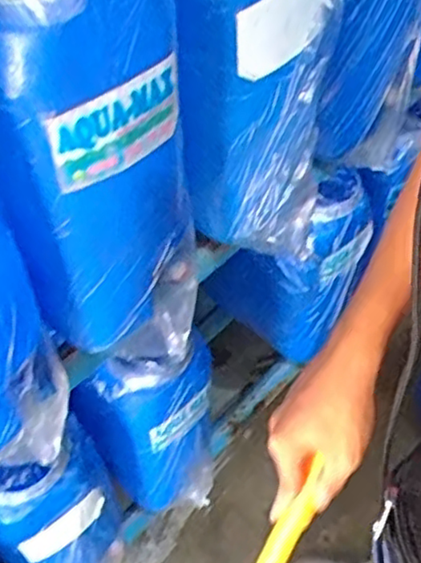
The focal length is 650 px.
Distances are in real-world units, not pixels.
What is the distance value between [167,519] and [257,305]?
0.492 metres

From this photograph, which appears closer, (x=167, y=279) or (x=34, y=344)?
(x=34, y=344)

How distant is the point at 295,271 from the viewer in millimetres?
1054

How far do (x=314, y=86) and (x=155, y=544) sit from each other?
3.161 feet

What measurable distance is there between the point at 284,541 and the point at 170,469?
470 mm

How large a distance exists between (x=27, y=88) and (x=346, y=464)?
1.171 ft

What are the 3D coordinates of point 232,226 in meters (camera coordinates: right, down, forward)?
(0.024, -0.064, 0.753)

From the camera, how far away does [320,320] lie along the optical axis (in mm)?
1187

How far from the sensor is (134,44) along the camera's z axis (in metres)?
0.456

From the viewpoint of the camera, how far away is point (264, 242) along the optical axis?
77.0cm

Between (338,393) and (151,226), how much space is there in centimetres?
22.7

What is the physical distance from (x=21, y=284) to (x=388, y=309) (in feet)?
0.952

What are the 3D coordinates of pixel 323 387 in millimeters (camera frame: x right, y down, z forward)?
(85, 81, 501)

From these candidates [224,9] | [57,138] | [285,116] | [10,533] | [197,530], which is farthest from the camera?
[197,530]

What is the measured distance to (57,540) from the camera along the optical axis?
847mm

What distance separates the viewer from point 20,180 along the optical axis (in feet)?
1.572

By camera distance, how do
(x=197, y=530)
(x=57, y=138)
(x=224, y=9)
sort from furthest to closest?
(x=197, y=530)
(x=224, y=9)
(x=57, y=138)

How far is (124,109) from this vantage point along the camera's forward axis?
481mm

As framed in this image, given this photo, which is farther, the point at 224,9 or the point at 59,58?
the point at 224,9

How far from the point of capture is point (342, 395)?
49.2 cm

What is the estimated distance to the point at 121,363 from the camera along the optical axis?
81.6 cm

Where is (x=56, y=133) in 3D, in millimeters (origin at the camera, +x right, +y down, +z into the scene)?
(-111, -106, 456)

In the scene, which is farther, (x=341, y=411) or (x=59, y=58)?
(x=341, y=411)
